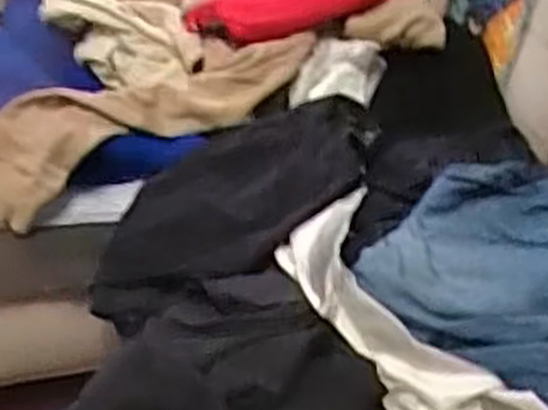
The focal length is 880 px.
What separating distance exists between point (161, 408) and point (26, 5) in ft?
2.151

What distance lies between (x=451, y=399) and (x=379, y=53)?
0.532m

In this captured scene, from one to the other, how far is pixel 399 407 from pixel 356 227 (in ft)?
0.600

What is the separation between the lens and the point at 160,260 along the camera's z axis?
86.0 cm

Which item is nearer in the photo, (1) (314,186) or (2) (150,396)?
(2) (150,396)

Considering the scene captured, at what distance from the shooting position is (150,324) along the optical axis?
82.1 cm

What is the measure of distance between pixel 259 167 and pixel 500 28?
357mm

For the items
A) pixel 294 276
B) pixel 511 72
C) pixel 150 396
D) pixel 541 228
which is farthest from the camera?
pixel 511 72

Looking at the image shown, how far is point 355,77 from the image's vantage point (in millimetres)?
1027

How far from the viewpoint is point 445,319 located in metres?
0.692

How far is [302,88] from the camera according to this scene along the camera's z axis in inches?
40.41

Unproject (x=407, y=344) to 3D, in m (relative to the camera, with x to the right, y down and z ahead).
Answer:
(0.107, 0.112, 0.699)

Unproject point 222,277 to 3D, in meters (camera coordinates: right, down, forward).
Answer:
(-0.048, 0.069, 0.830)

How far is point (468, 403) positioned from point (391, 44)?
0.530m

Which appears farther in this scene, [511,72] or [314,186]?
[511,72]

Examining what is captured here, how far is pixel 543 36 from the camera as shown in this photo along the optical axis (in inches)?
38.32

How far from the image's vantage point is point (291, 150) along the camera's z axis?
2.939 ft

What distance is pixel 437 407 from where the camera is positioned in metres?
0.679

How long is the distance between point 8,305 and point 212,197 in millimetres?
231

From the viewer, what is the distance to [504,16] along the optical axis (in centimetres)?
103.8

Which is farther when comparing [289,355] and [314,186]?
[314,186]

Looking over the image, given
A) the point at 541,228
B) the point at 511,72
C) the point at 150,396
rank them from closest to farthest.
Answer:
the point at 150,396
the point at 541,228
the point at 511,72

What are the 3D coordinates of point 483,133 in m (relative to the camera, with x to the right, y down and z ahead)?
(0.237, -0.079, 0.996)
